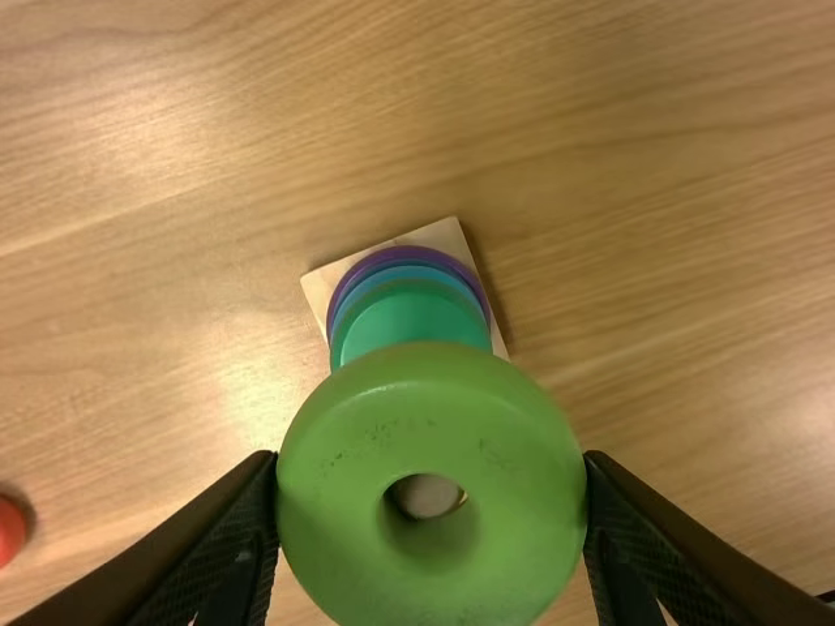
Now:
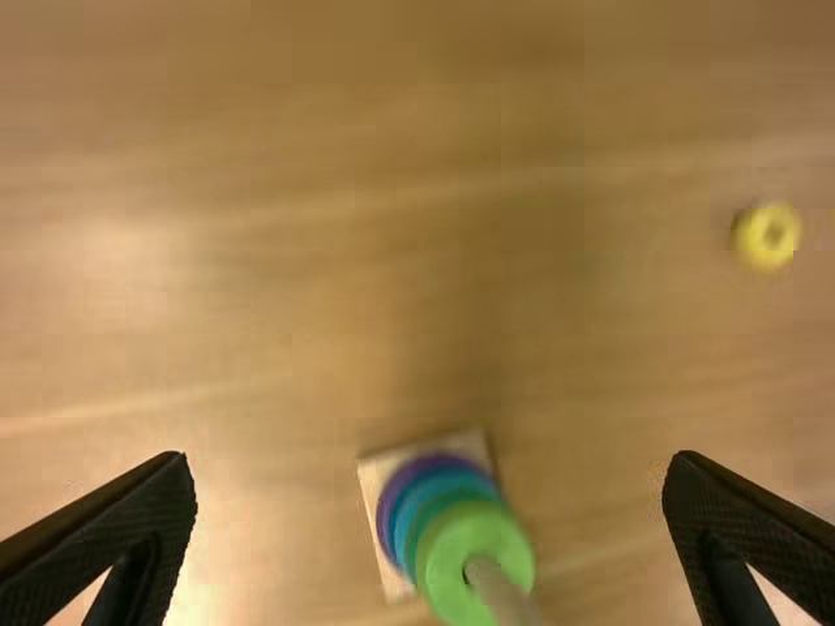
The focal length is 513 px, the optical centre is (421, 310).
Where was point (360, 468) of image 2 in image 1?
[304, 281]
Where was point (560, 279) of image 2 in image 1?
out of view
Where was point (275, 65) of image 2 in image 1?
out of view
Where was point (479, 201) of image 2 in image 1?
out of view
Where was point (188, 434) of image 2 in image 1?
[105, 265]
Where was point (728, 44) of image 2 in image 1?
out of view
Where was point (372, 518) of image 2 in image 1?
[327, 336]
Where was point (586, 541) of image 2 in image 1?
[602, 341]
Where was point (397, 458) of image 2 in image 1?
[345, 263]
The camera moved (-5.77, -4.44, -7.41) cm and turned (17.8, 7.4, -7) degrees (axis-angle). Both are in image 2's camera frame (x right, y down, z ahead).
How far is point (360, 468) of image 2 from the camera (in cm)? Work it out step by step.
Match in image 1: (304, 281)
Lens distortion: small
Corrected for the turn = (304, 281) rotated by (-17.8, -7.4, 7) degrees = (222, 426)
Parallax in x = 222 − 360 = -138 px
Pixels from centre = 222 − 421 = -199 px
Depth = (focal length × move right − pixels from centre × move ahead) ÷ parallax = (513 × (-5.77) − (-199) × (-7.41)) ÷ (-138) = (-2960.01 − 1474.59) ÷ (-138) = -4434.6 ÷ (-138) = 32.1 cm
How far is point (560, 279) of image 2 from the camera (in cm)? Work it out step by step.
Match in image 1: out of view, so can't triangulate
Estimated depth ≈ 38.2 cm
